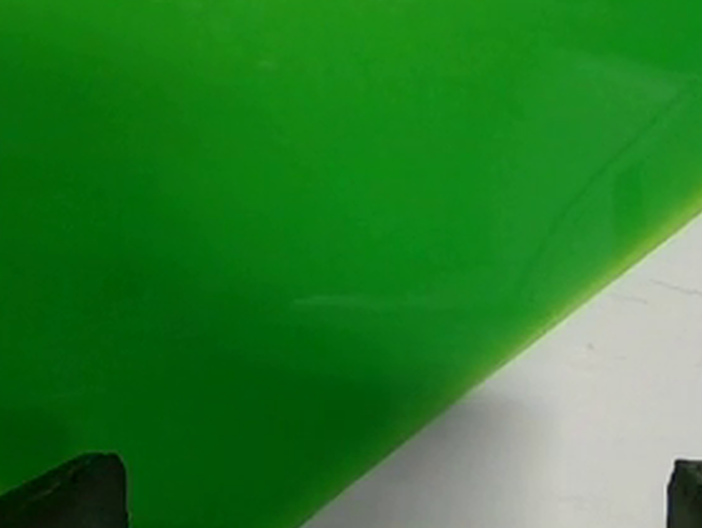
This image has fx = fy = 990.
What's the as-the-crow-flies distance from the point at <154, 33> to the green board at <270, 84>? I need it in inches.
Approximately 0.7 in.
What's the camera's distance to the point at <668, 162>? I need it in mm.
Approximately 184 mm.
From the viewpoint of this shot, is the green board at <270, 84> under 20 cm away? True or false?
True.
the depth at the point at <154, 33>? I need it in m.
Approximately 0.153 m.
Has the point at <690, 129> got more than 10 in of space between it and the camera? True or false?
False.
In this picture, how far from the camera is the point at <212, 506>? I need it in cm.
Approximately 18.3 cm.
